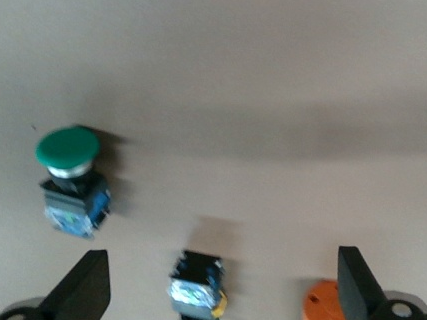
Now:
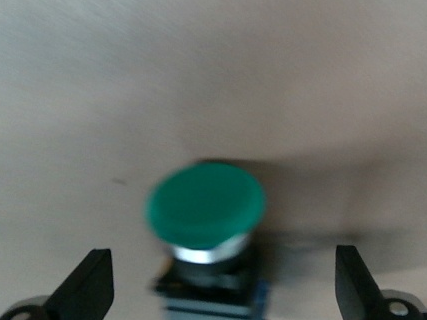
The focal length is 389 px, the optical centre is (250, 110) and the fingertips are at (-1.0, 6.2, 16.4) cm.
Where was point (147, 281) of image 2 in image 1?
[39, 180]
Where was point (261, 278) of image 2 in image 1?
[96, 189]
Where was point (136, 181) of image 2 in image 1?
[42, 129]
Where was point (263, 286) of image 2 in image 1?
[98, 194]
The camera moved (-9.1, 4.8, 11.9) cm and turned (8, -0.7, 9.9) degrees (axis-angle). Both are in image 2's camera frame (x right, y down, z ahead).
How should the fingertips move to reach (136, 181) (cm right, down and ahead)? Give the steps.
Same point in image 1: (42, 129)
Lens distortion: small
Corrected for the turn = (42, 129) rotated by (-8, 0.7, -9.9) degrees = (55, 220)
Disparity in x = 55 - 136 = -81 px
Pixels from centre = 55 - 250 = -195 px
Depth = (focal length × move right - pixels from centre × move ahead) / disparity = (389 × (-9.1) - (-195) × 11.9) / (-81) = (-3539.9 - (-2320.5)) / (-81) = -1219.4 / (-81) = 15.1 cm
Right of the camera = (x - centre x) × depth / focal length = (136 - 250) × 15.1 / 389 = -4.4 cm
Down from the camera = (y - centre y) × depth / focal length = (181 - 110) × 15.1 / 389 = 2.8 cm
From the fingertips = (right, down, depth) - fingertips = (-4.4, 2.8, 15.1) - (-1.0, 6.2, 16.4) = (-3.4, -3.4, -1.3) cm
Is that point where the fingertips would close? no
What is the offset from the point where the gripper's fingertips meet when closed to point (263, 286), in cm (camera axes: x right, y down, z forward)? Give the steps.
Same point in image 1: (98, 194)
Lens distortion: small
Corrected for the turn = (98, 194) rotated by (-8, 0.7, -9.9) degrees = (119, 278)
Disparity in x = 119 - 263 = -144 px
Pixels from centre = 119 - 250 = -131 px
Depth = (focal length × move right - pixels from centre × move ahead) / disparity = (389 × (-9.1) - (-131) × 11.9) / (-144) = (-3539.9 - (-1558.9)) / (-144) = -1981 / (-144) = 13.8 cm
Right of the camera = (x - centre x) × depth / focal length = (263 - 250) × 13.8 / 389 = 0.5 cm
Down from the camera = (y - centre y) × depth / focal length = (286 - 110) × 13.8 / 389 = 6.2 cm
From the fingertips = (right, down, depth) - fingertips = (0.5, 6.2, 13.8) - (-1.0, 6.2, 16.4) = (1.5, 0.0, -2.6) cm
Is that point where the fingertips would close? maybe
